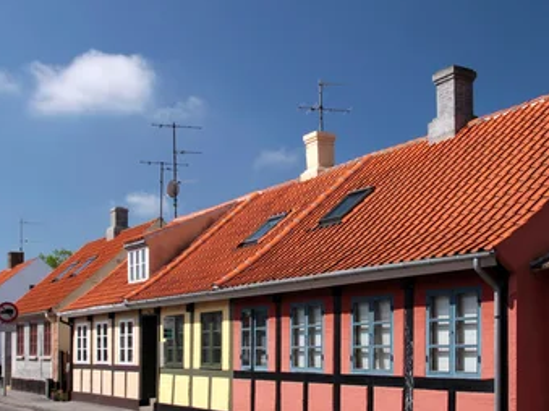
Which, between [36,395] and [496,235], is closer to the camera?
[496,235]

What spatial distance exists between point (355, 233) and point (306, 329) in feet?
5.94

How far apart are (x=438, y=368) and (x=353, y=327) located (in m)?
2.09

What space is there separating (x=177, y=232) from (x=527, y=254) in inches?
601

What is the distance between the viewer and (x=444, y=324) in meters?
13.3

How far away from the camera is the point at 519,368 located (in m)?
11.9

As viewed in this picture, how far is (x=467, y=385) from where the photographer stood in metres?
12.6

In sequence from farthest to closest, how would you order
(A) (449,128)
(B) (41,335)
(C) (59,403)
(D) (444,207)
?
(B) (41,335) > (C) (59,403) > (A) (449,128) > (D) (444,207)

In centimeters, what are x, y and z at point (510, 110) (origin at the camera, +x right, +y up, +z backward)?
(412, 165, -1684)

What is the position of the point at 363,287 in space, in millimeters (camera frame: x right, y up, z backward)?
(1360, -1249, -14864)

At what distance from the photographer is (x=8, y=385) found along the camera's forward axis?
3632 centimetres

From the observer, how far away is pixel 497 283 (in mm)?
12133

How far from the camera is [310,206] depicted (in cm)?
2032

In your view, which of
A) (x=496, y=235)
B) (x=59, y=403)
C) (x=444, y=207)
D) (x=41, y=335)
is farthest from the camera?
(x=41, y=335)

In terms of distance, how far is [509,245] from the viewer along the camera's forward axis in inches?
473

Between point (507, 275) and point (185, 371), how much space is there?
1076 centimetres

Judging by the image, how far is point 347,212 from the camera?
17900 millimetres

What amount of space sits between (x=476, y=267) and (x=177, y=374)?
37.0 feet

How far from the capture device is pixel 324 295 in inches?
624

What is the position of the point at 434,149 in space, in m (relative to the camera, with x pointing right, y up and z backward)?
(2.97, 1.03, -17.96)

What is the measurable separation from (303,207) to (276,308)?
4.13m

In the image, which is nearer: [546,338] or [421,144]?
[546,338]

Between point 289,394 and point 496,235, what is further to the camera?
point 289,394
